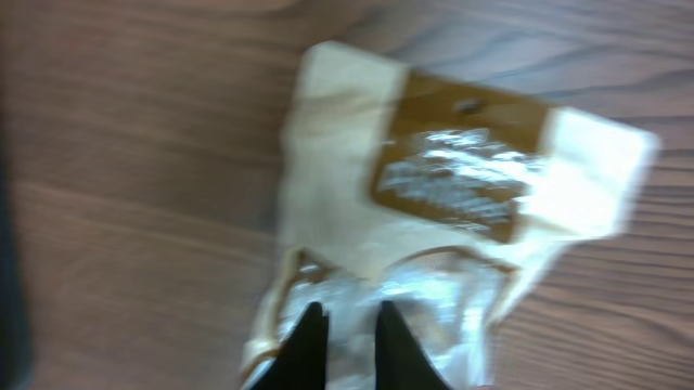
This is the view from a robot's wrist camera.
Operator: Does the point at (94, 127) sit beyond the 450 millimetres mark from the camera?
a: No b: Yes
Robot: a
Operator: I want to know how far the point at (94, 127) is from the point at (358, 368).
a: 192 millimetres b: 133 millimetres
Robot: a
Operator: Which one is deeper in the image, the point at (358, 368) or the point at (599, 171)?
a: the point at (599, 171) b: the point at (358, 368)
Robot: b
